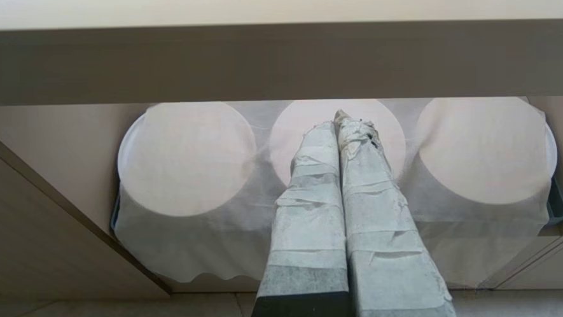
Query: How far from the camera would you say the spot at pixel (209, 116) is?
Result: Approximately 0.774 m.
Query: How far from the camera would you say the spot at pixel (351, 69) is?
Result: Approximately 0.336 m.
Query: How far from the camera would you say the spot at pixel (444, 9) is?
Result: Approximately 0.287 m.
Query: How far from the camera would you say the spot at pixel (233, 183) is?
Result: Approximately 0.709 m.
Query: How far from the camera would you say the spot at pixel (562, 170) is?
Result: Approximately 0.676 m.
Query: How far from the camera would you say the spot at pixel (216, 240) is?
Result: Approximately 0.717 m.
